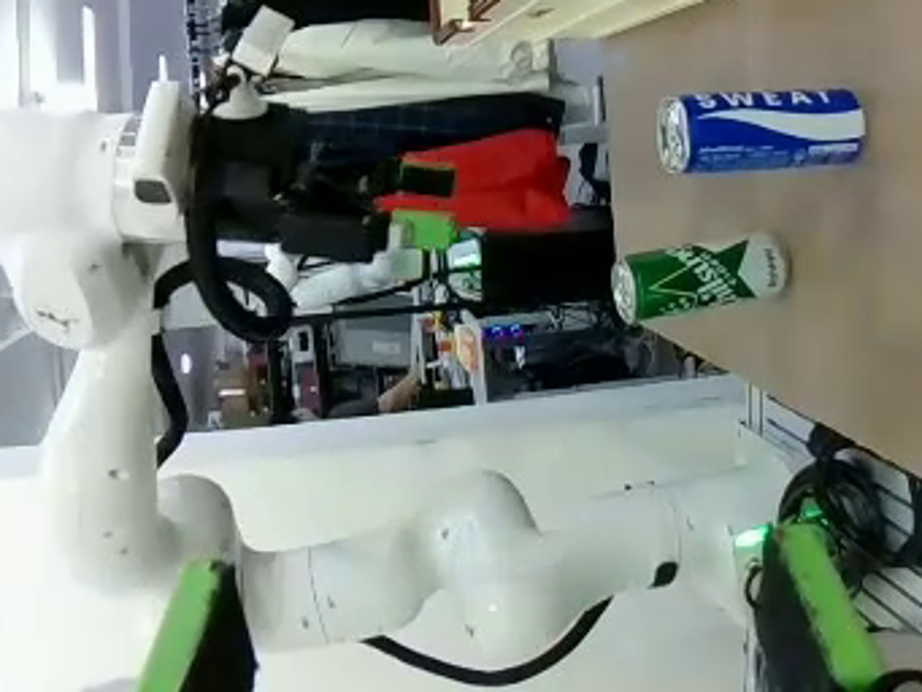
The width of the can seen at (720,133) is 0.049 metres.
